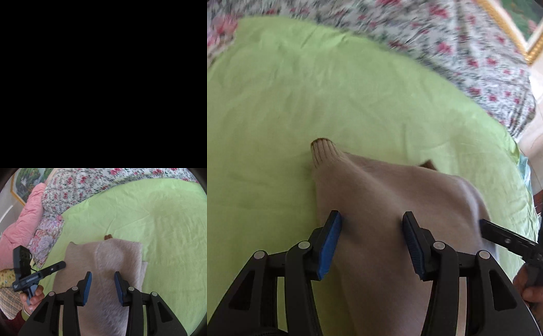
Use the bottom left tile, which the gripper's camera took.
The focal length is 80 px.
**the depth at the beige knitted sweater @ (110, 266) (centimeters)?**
13.6

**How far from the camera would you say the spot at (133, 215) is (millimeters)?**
234

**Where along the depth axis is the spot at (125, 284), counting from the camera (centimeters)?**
8.6

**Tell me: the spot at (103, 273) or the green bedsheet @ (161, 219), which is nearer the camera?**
spot at (103, 273)

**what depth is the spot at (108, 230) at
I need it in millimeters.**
267

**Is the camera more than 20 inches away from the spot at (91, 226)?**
nope

